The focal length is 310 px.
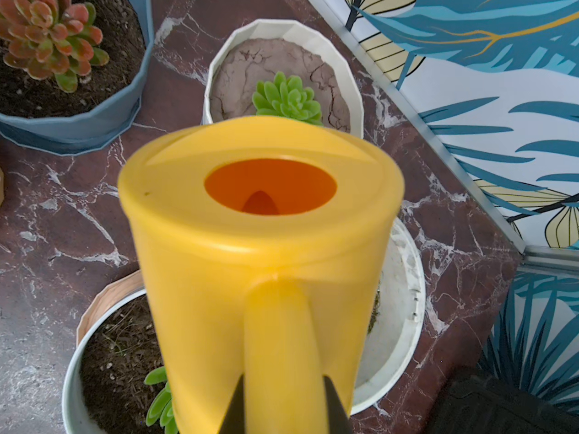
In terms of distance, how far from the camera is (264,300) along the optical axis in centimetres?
6.8

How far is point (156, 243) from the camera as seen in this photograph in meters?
0.075

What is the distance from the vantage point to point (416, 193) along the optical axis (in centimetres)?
46.6

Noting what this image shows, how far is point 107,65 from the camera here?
0.744ft

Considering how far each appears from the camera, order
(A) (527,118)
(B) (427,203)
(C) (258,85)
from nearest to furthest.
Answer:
(C) (258,85)
(A) (527,118)
(B) (427,203)

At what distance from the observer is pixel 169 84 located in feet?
1.069

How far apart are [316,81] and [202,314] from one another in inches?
9.42

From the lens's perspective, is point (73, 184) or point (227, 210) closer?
point (227, 210)

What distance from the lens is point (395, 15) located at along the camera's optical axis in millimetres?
385

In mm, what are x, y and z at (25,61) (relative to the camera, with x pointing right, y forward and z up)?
(-175, 201, 96)

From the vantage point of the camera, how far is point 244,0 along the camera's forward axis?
35.8 cm

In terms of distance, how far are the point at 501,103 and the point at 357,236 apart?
43.4cm

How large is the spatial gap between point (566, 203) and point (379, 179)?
538 millimetres

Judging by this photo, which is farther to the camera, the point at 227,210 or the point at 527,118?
the point at 527,118

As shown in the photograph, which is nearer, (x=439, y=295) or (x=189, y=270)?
(x=189, y=270)

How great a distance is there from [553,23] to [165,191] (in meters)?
0.404

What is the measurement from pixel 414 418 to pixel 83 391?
450 millimetres

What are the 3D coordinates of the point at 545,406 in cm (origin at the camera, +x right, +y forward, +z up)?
(31.0, 37.8, -21.4)

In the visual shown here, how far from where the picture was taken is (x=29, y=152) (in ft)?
0.917

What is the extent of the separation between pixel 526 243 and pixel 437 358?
30.0 cm

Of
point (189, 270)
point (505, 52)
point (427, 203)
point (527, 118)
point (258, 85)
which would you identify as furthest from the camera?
point (427, 203)

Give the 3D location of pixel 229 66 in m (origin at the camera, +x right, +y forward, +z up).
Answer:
(-0.046, 0.238, 0.108)

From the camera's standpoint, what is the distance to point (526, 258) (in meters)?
0.599
